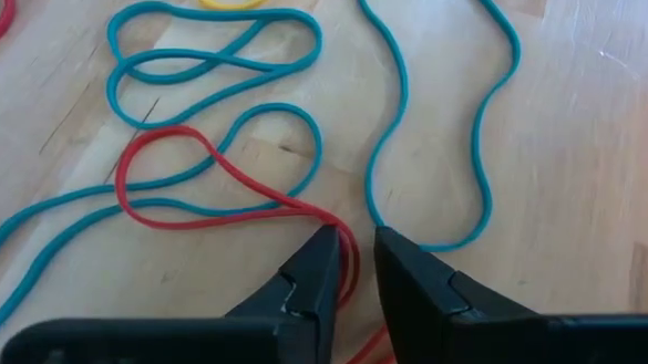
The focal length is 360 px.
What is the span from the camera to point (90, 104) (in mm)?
119

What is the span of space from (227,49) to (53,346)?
0.113m

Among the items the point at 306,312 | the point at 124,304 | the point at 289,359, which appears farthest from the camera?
the point at 124,304

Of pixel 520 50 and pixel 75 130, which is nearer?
pixel 75 130

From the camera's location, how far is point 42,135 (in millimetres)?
115

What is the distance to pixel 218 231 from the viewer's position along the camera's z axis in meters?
0.110

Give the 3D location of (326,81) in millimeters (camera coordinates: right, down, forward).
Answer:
(1, -36, 128)

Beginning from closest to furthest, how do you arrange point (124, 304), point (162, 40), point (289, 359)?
1. point (289, 359)
2. point (124, 304)
3. point (162, 40)

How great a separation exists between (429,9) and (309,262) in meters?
0.115

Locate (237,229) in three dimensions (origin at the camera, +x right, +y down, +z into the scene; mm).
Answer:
(-26, 14, 110)

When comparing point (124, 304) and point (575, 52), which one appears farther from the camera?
point (575, 52)

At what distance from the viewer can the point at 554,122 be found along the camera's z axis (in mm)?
130

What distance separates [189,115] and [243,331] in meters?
0.100

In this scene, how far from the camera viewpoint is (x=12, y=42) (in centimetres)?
12.4

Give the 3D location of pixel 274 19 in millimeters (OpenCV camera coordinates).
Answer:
(-18, -60, 134)

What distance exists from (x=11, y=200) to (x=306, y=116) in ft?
0.304

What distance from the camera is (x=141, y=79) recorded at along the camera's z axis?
122mm

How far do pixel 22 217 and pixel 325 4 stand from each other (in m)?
0.123

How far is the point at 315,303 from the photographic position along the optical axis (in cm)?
6.2

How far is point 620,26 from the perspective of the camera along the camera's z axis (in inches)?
5.75

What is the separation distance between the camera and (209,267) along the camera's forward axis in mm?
107

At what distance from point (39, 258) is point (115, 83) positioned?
0.192 feet

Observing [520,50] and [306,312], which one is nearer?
[306,312]
